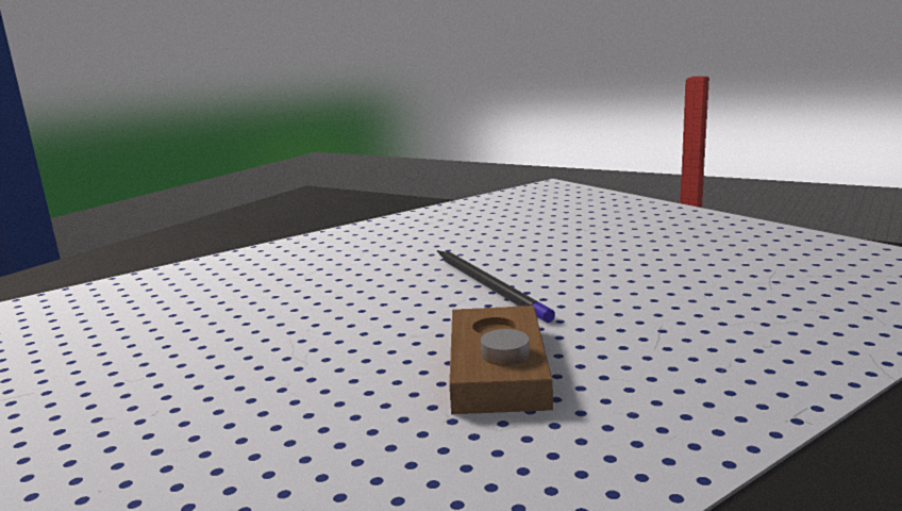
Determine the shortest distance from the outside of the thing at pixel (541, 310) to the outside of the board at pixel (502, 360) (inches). 0.4 inches.
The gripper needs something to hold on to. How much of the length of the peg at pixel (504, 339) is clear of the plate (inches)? 0.3 inches.
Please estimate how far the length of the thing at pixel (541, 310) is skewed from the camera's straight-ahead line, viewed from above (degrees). 25°.
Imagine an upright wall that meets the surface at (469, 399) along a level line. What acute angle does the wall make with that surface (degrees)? 0°.
